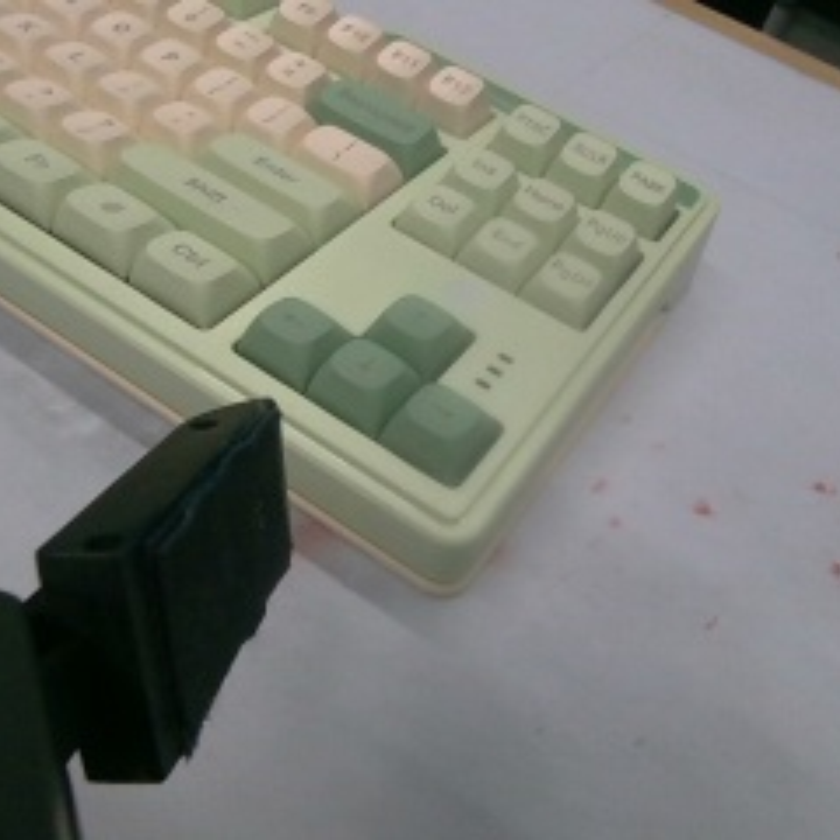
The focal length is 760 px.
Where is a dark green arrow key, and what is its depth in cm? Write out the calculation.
Location: (372, 372)
Opposite edges: (330, 357), (390, 411)
Apparent span = sqrt((390 - 330)^2 + (411 - 357)^2) = 81 px
Physical span: about 1.7 cm
Depth = focal length * physical span / apparent span = 760 * 1.7 / 81 = 16.0 cm
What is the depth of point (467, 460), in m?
0.154
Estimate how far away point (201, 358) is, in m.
0.159
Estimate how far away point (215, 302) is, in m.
0.165
